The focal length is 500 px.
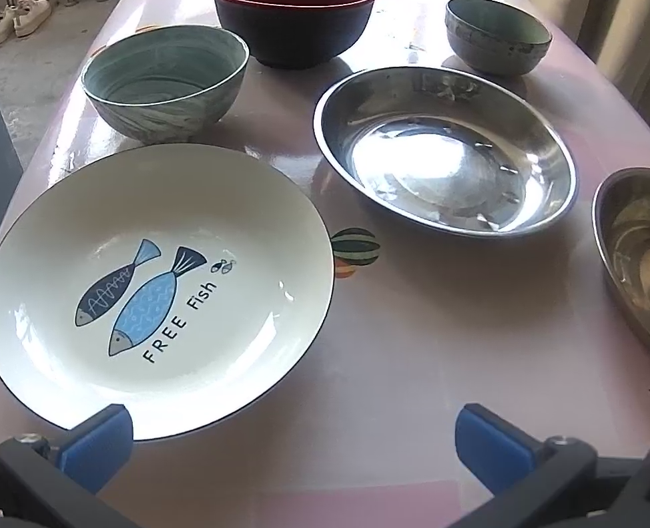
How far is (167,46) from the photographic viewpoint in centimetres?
35.8

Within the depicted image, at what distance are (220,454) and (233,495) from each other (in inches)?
0.83

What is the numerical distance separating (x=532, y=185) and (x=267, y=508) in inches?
10.96

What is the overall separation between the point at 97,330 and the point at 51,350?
0.091 ft

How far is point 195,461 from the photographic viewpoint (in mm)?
212

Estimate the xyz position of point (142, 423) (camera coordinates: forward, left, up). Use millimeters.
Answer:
(200, 80, -70)

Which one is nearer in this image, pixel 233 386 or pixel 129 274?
pixel 233 386

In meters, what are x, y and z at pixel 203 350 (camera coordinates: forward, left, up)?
(0.237, 0.059, -0.042)

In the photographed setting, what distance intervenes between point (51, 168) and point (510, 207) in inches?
13.25

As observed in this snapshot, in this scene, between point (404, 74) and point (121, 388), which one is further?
point (404, 74)

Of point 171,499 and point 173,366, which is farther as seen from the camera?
point 173,366

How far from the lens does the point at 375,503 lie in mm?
207

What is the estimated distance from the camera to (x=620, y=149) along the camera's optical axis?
41.3cm

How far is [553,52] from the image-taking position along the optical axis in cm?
53.0

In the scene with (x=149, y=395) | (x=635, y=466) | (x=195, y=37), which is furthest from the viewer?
(x=195, y=37)

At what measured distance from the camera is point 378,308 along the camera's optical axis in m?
0.277

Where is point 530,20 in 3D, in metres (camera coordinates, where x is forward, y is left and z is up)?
(0.452, -0.221, 0.259)

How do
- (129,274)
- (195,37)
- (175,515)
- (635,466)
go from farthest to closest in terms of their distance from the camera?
(195,37) > (129,274) > (175,515) > (635,466)

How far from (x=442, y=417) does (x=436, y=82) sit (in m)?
0.270

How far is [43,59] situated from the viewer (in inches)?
55.10

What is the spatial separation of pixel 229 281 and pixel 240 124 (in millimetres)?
162

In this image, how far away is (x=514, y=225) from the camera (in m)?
0.316

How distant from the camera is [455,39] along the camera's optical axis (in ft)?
1.451
